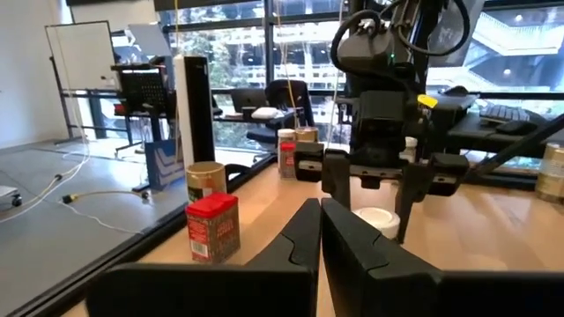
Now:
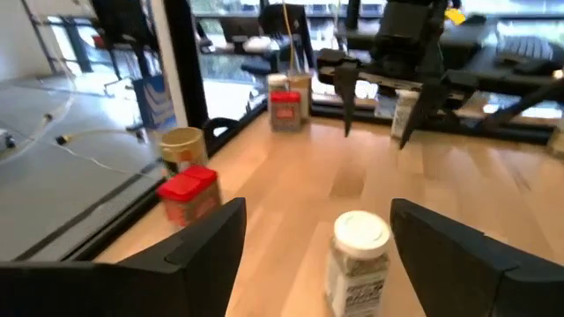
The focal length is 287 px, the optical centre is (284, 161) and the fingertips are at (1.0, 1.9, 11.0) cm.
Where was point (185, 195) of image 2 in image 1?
[210, 212]
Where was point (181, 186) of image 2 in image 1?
[206, 204]
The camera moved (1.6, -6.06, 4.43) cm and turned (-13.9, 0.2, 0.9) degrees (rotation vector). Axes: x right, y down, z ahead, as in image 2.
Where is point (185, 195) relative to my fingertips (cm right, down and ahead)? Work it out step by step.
Same point in image 1: (210, 212)
Lens distortion: small
Without the rotation = (210, 212) rotated by (13.9, -0.2, -0.9) degrees = (210, 143)
Shift in y = 143 - 195 = -52 px
Pixels from centre = 143 - 161 = -18 px
Depth = (focal length * move down - pixels from centre * move ahead) / shift = (287 * (-6.06) - (-18) * 4.43) / (-52) = (-1739.22 - (-79.74)) / (-52) = -1659.48 / (-52) = 31.9 cm
Right of the camera = (x - centre x) * depth / focal length = (185 - 284) * 31.9 / 287 = -11.0 cm
Down from the camera = (y - centre y) * depth / focal length = (195 - 161) * 31.9 / 287 = 3.8 cm
Offset = (right, down, depth) - fingertips = (-11.0, 3.8, 31.9) - (1.0, 1.9, 11.0) = (-12.0, 1.9, 20.9) cm
Between the fingers? no
